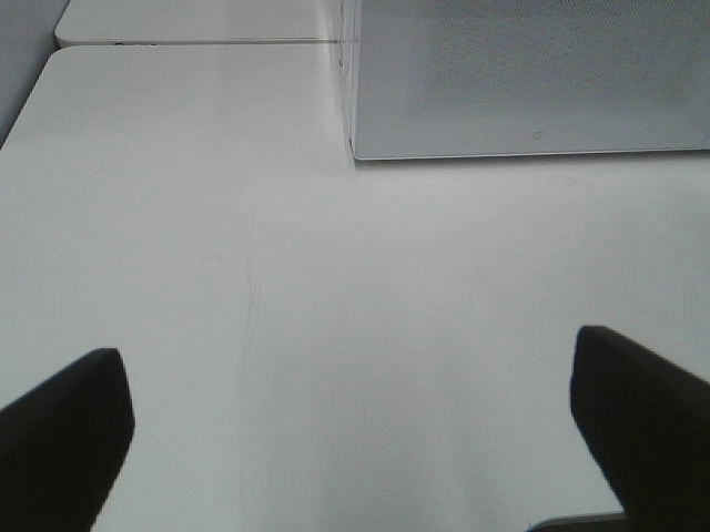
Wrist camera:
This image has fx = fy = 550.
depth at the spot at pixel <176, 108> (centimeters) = 59.7
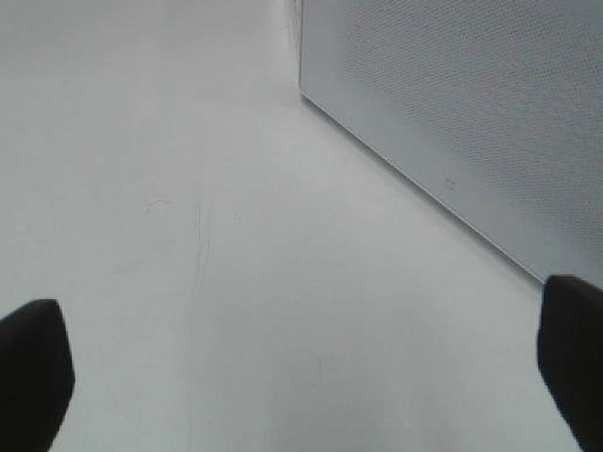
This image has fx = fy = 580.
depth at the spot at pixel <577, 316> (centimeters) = 10.8
